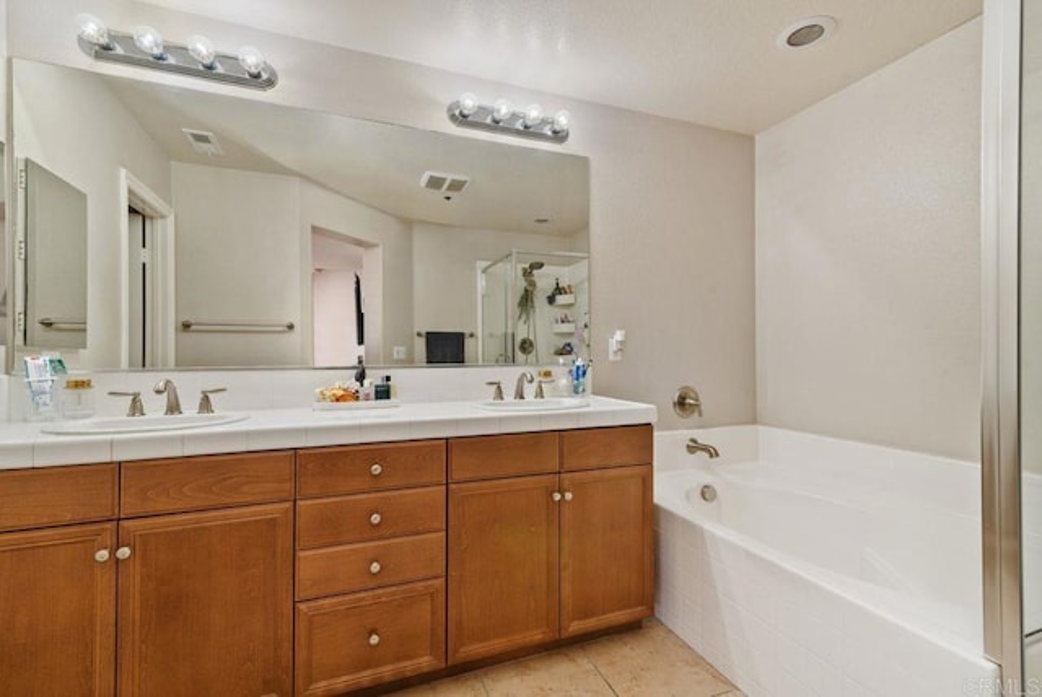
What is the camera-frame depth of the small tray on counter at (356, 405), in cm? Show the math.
Edge pixels: (312, 407), (400, 404)
True size across the line of sight ~ 34.2 cm
Apparent size = sqrt((400 - 312)**2 + (407 - 404)**2) = 88 px
Focal length ~ 480 px
Depth = focal length * true size / apparent size = 480 * 34.2 / 88 = 186.5 cm
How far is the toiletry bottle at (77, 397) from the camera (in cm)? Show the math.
Edge pixels: (77, 376), (77, 418)
True size across the line of sight ~ 14.0 cm
Apparent size = 418 - 376 = 42 px
Depth = focal length * true size / apparent size = 480 * 14.0 / 42 = 160.0 cm
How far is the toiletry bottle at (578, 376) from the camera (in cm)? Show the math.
Edge pixels: (580, 357), (576, 396)
True size across the line of sight ~ 18.9 cm
Apparent size = sqrt((580 - 576)**2 + (396 - 357)**2) = 39 px
Depth = focal length * true size / apparent size = 480 * 18.9 / 39 = 232.6 cm
